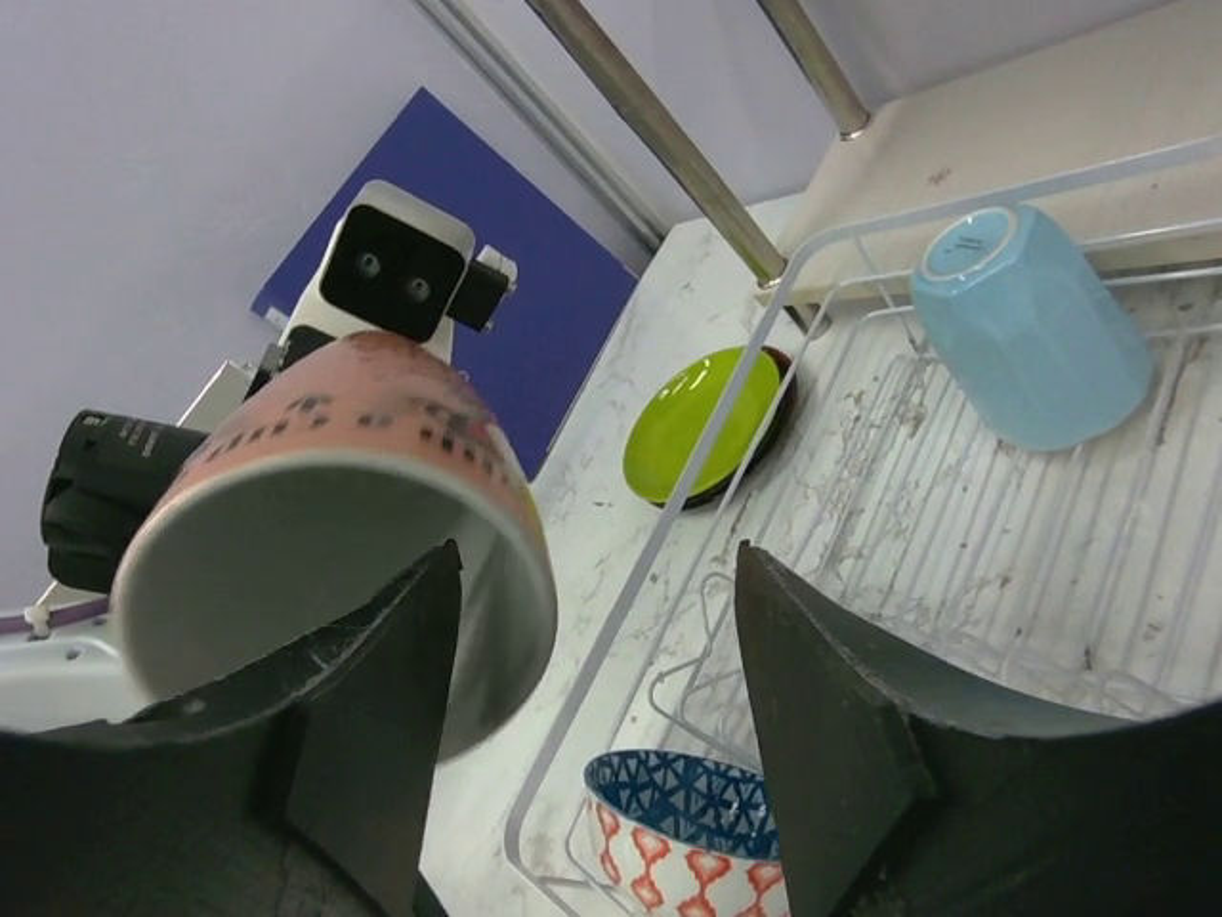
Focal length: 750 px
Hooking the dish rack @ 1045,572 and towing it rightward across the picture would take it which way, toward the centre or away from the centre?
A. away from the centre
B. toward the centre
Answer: A
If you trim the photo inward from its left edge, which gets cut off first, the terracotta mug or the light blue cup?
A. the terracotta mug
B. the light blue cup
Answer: A
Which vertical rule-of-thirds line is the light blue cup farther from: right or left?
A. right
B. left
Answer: B
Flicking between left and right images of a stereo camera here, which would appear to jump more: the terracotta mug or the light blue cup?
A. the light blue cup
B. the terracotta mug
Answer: B
